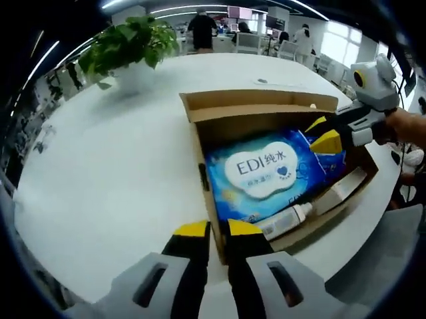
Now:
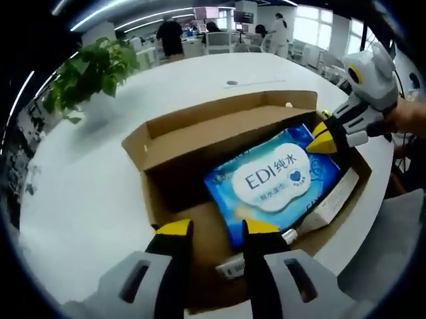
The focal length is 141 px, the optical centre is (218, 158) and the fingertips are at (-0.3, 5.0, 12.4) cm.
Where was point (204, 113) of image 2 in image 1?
[239, 98]
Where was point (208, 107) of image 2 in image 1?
[244, 94]
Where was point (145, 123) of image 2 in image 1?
[187, 95]
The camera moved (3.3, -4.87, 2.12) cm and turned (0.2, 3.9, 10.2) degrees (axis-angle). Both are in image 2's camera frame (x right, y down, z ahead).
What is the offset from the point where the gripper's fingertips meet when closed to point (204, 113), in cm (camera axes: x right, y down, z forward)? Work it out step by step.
Same point in image 1: (239, 98)
Lens distortion: too large to triangulate
Depth by eye ~ 29.1 cm
Right of the camera ~ -2.9 cm
Down from the camera ~ -9.7 cm
From the fingertips = (right, down, depth) - fingertips = (-2.9, -9.7, 29.1) - (-0.3, 5.0, 12.4) = (-2.6, -14.7, 16.7) cm
Between the fingers? no
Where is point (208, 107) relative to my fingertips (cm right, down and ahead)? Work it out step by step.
Same point in image 1: (244, 94)
Lens distortion: too large to triangulate
Depth by eye ~ 29.0 cm
Right of the camera ~ -2.1 cm
Down from the camera ~ -11.1 cm
From the fingertips = (right, down, depth) - fingertips = (-2.1, -11.1, 29.0) - (-0.3, 5.0, 12.4) = (-1.8, -16.1, 16.6) cm
Between the fingers? no
